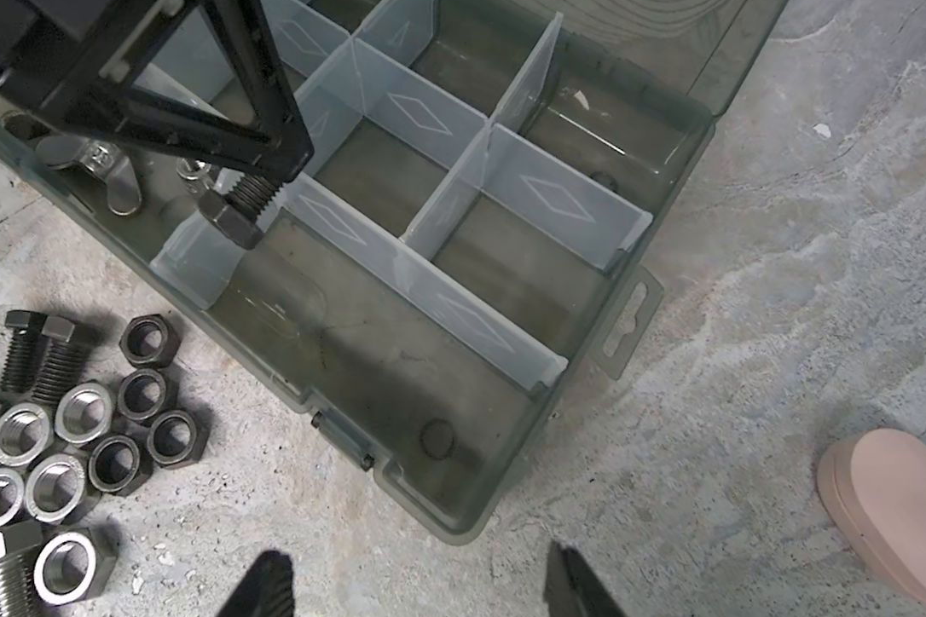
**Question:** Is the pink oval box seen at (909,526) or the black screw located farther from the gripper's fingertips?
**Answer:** The pink oval box.

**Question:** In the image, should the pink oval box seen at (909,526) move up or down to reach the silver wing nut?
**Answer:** Up.

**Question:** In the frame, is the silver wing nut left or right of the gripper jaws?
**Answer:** Left.

